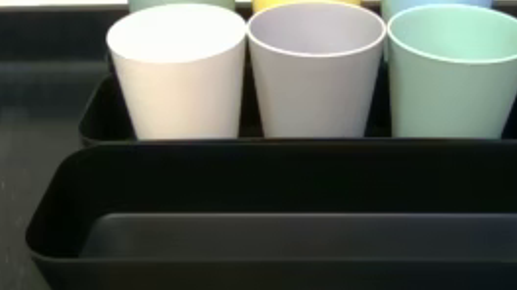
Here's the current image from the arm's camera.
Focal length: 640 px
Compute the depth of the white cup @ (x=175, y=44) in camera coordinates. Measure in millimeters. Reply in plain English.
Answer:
Along the camera's viewing axis, the white cup @ (x=175, y=44) is 377 millimeters out.
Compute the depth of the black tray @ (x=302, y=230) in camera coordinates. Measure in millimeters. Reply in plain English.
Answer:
Along the camera's viewing axis, the black tray @ (x=302, y=230) is 341 millimeters out.
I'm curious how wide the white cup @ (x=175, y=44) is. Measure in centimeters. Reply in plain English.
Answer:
A grasp on the white cup @ (x=175, y=44) requires a jaw opening of about 6.8 centimeters.
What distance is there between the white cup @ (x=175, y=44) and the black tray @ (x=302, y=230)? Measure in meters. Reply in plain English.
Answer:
The distance separating the white cup @ (x=175, y=44) and the black tray @ (x=302, y=230) is roughly 0.134 meters.
